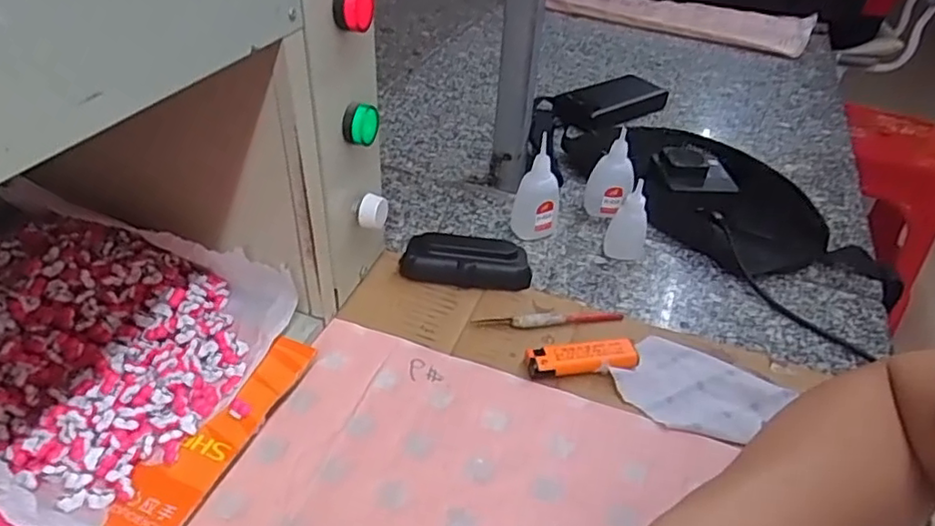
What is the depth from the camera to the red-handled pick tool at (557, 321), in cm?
49.0
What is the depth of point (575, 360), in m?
0.45
